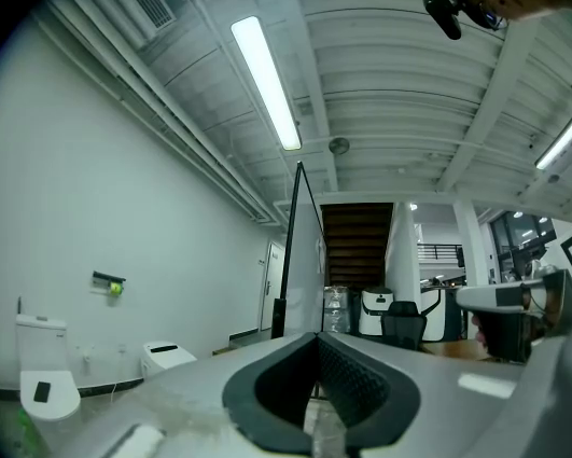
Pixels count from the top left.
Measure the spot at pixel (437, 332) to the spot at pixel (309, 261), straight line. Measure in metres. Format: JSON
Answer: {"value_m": 2.31}
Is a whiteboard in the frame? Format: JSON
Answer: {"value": true}
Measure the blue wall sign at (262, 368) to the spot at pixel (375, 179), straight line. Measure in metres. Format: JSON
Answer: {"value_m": null}
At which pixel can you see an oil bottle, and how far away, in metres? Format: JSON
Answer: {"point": null, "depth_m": null}
